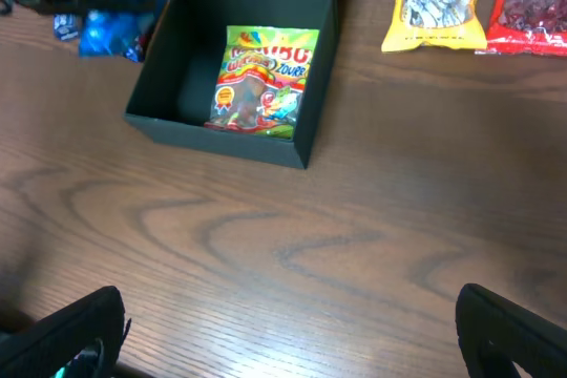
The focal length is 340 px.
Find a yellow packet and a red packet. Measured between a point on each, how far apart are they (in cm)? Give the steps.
Yellow packet: at (433, 22), depth ≈ 38.7 cm
Red packet: at (538, 26), depth ≈ 36.3 cm
Offset across the image ≈ 10.4 cm
Depth offset = 38.7 − 36.3 = 2.4 cm
Total distance = √(offset across the image² + depth offset²) = √(10.4² + 2.4²) = 10.7 cm
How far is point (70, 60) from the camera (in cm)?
52.2
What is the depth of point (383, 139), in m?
0.39
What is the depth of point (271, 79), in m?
0.42
